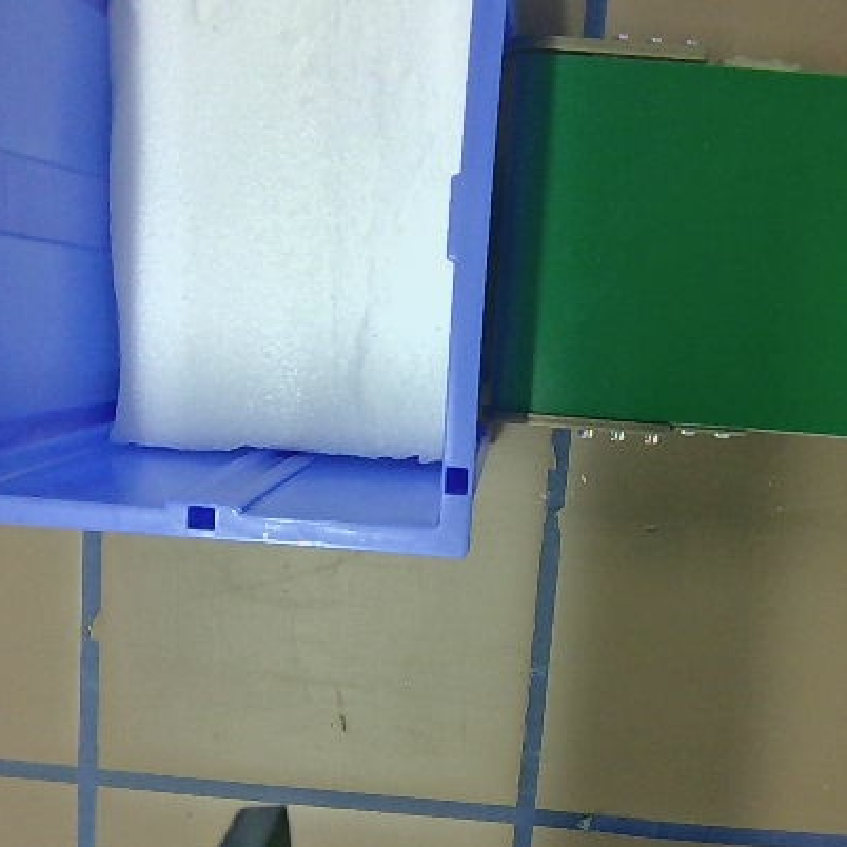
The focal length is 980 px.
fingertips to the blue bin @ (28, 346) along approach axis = 250mm
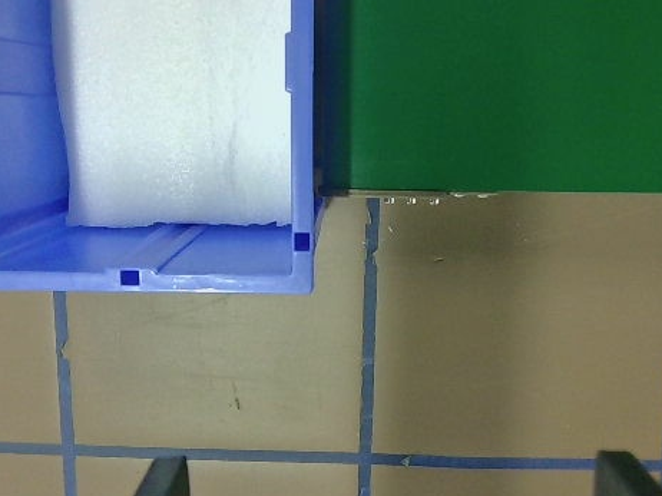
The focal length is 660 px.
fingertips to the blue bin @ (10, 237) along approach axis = 248mm
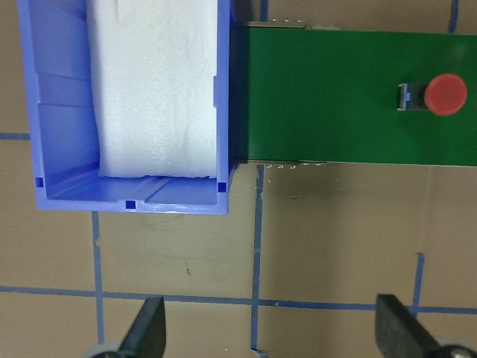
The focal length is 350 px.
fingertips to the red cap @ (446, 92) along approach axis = 192mm
